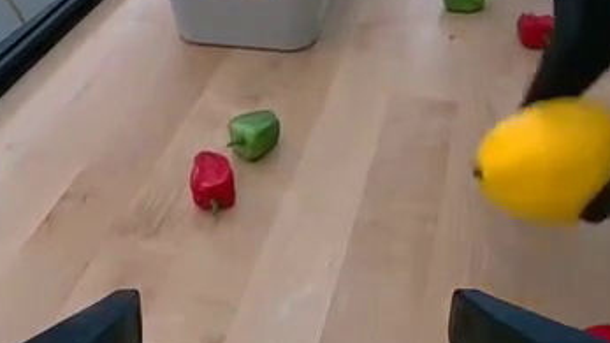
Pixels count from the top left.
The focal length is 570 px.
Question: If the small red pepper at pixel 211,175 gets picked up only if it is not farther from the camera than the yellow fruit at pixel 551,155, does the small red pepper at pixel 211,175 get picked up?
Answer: No

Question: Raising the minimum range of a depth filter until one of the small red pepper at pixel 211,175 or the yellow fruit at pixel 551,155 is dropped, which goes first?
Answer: The yellow fruit

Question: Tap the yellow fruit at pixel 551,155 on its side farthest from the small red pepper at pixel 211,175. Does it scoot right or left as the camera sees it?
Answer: Left

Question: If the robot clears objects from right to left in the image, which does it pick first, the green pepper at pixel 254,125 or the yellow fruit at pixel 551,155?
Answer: The yellow fruit

